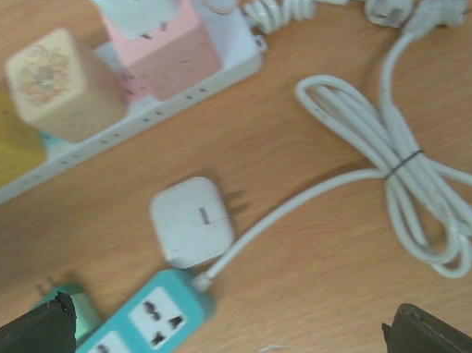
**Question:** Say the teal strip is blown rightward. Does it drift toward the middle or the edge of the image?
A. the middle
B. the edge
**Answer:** A.

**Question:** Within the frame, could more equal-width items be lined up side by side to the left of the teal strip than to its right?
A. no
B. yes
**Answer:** A.

